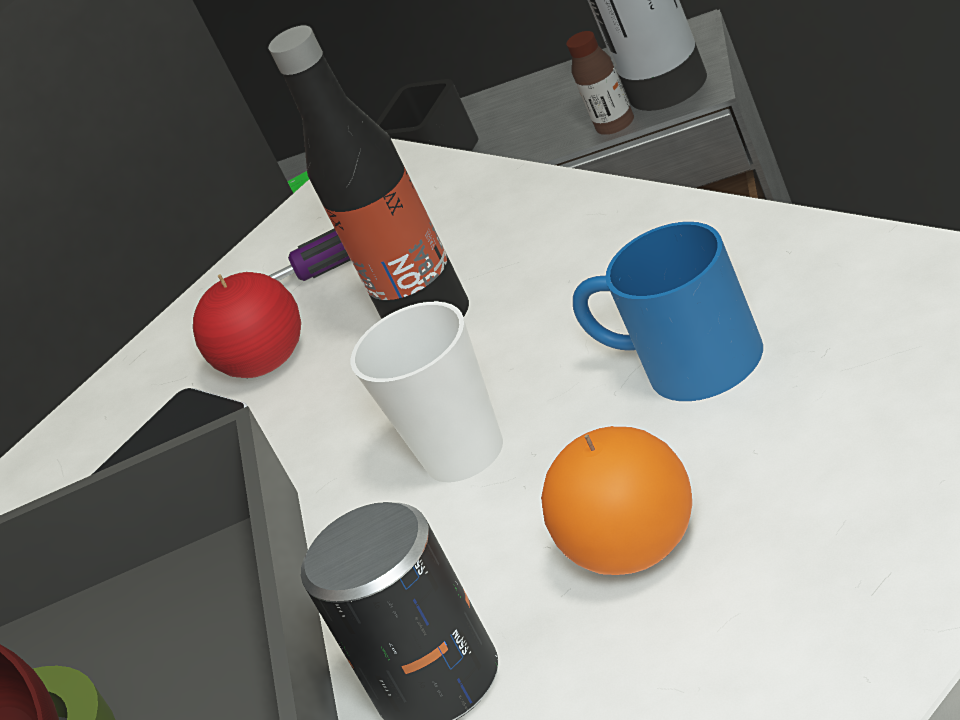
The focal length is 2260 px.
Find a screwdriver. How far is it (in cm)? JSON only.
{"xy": [315, 257], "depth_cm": 164.5}
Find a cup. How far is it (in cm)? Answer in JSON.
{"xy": [434, 394], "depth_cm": 135.2}
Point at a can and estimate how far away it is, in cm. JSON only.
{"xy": [400, 613], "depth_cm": 118.3}
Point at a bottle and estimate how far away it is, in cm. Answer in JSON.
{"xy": [365, 186], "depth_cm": 146.5}
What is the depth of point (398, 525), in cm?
120.1
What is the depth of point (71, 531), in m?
1.43
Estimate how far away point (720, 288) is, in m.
1.34
